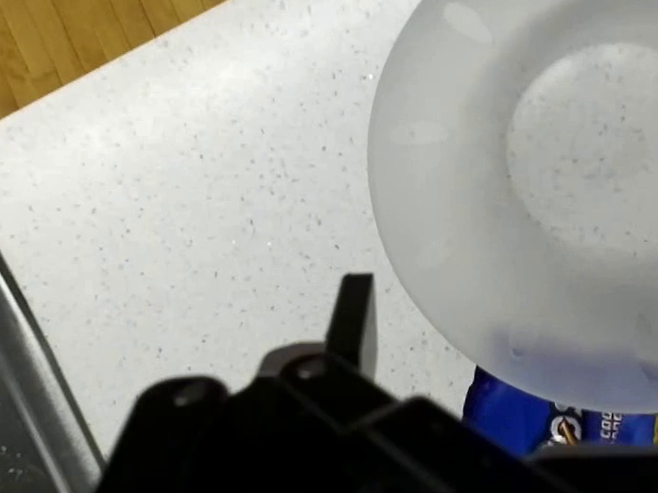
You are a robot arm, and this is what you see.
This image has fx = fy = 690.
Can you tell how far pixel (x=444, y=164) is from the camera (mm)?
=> The camera is 299 millimeters from pixel (x=444, y=164).
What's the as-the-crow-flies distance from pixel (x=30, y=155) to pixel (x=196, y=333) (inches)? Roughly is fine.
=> ~6 inches
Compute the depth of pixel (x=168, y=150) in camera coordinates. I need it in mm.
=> 413 millimeters or so.
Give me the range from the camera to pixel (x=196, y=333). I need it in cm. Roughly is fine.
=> Somewhere near 43 centimeters.
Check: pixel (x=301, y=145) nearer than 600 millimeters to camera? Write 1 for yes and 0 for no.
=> 1
